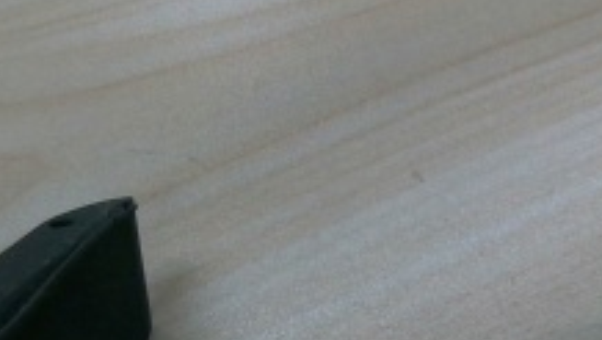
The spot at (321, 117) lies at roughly 11.6 centimeters from the camera.
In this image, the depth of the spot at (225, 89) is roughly 12.2 centimeters.
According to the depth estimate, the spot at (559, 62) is 11.7 centimeters from the camera.
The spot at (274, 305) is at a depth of 10.4 centimeters.
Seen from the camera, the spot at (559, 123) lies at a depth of 11.1 centimeters.
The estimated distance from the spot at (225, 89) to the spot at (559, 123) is 6.6 centimeters.
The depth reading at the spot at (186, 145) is 11.8 centimeters.
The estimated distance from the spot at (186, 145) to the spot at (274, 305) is 3.6 centimeters.
